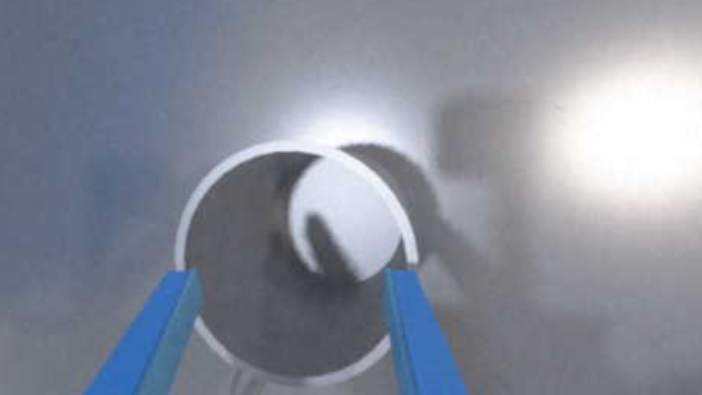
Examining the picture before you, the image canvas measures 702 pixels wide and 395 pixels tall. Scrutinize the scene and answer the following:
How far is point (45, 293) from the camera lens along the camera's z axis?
24.3 cm

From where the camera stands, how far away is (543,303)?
0.702 ft

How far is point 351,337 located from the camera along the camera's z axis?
145mm

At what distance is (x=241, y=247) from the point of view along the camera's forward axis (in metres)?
0.172

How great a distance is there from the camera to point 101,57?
0.227m

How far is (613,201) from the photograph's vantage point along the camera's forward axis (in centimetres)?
20.7

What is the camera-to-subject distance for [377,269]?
0.711ft

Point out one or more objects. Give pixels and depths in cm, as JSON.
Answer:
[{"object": "mug", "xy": [295, 263], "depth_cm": 22.1}]

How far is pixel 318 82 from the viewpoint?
215 millimetres
